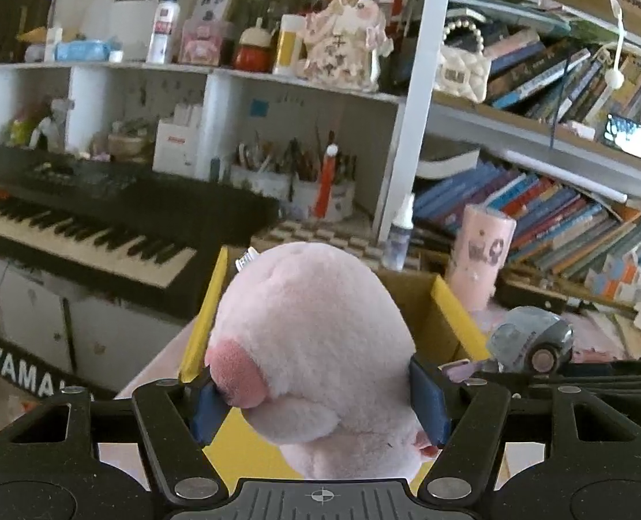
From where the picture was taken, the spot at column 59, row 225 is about 25 inches away.
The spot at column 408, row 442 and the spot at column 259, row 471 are 7 inches apart.
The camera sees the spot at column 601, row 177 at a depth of 32 inches.
